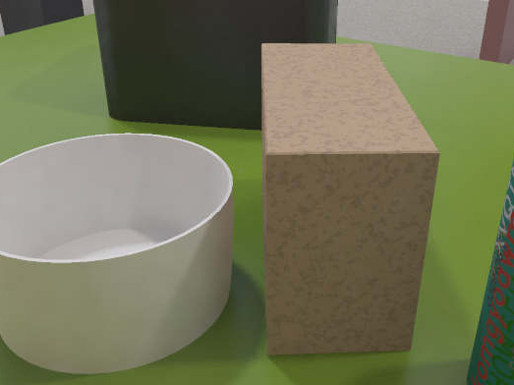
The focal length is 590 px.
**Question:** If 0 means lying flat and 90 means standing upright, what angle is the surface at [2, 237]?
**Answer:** 86 degrees

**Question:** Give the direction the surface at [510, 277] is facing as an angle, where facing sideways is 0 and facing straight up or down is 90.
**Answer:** 0 degrees

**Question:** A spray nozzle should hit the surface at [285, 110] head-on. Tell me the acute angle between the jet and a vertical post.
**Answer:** 0 degrees

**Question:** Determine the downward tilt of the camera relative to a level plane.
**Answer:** 30 degrees

